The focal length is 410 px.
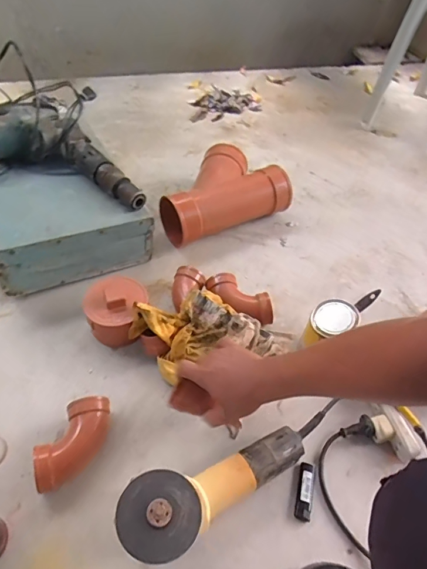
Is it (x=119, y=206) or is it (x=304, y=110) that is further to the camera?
(x=304, y=110)

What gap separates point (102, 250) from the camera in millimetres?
806

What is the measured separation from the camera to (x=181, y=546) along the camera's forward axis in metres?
0.470

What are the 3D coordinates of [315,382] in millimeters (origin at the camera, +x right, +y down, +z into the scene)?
(116, 112, 468)

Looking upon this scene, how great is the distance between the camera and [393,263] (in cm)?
95.1

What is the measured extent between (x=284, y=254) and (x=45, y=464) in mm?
629

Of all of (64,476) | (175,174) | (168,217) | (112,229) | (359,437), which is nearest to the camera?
(64,476)

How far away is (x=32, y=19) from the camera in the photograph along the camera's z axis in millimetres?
1464

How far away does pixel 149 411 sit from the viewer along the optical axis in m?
0.669

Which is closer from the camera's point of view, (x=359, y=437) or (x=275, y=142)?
(x=359, y=437)

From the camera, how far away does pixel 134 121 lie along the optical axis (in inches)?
52.40

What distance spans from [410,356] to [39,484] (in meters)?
0.491

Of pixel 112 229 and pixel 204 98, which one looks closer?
pixel 112 229

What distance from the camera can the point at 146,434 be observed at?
0.647 metres

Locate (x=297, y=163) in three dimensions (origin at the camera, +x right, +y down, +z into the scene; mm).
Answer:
(245, -350, 1199)

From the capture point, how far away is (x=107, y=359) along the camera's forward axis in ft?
2.391

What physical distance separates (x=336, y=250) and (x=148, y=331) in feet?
1.674

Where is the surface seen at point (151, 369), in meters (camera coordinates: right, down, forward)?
(-0.109, 0.148, 0.720)

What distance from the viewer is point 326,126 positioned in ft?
4.442

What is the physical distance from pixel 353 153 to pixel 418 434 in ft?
2.954

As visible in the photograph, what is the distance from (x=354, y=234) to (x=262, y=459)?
633 millimetres

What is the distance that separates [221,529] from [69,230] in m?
0.554

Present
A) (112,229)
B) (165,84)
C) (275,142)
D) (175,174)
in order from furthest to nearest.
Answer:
(165,84), (275,142), (175,174), (112,229)
